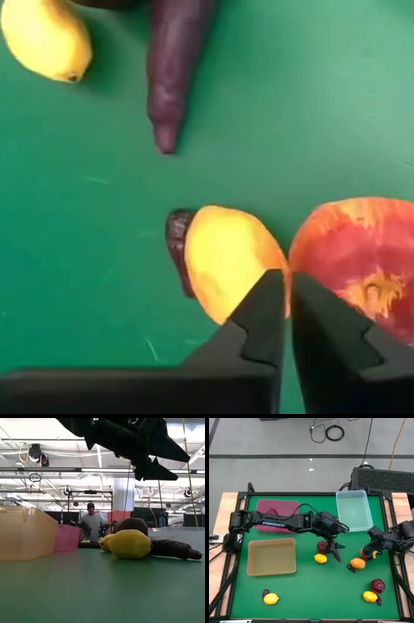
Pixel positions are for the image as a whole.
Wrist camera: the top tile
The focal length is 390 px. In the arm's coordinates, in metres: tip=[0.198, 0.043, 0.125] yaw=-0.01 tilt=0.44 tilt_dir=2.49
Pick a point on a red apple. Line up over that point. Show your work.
Red apple: at (382, 264)
Spot straight below the gripper: (325, 252)
Offset right in the image ≈ 0.022 m
Offset up in the image ≈ -0.004 m
Image right, in the arm's axes = (cos(yaw), sin(yaw)) = (cos(-0.01), sin(-0.01)) = (1.000, -0.010)
Image up, in the arm's axes = (-sin(yaw), cos(yaw)) = (0.010, 1.000)
Move = offset right × image right + offset up × image up = 0.022 × (1.000, -0.010) + (-0.004) × (0.010, 1.000) = (0.022, -0.004) m
New position = tip + move = (0.198, 0.043) + (0.022, -0.004) = (0.220, 0.039) m
Distance to move = √(0.022² + (-0.004)²) = 0.022 m
Already lined up (within 0.02 m)? 0.022 ≥ 0.02, so no
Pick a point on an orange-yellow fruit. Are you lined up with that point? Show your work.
Orange-yellow fruit: at (226, 255)
Spot straight below the gripper: (325, 252)
Offset right in the image ≈ -0.056 m
Offset up in the image ≈ -0.010 m
Image right, in the arm's axes = (cos(yaw), sin(yaw)) = (cos(-0.01), sin(-0.01)) = (1.000, -0.010)
Image up, in the arm's axes = (-sin(yaw), cos(yaw)) = (0.010, 1.000)
Move = offset right × image right + offset up × image up = -0.056 × (1.000, -0.010) + (-0.010) × (0.010, 1.000) = (-0.056, -0.009) m
New position = tip + move = (0.198, 0.043) + (-0.056, -0.009) = (0.142, 0.034) m
Distance to move = √((-0.056)² + (-0.009)²) = 0.057 m
Lined up (within 0.02 m)? 0.057 ≥ 0.02, so no
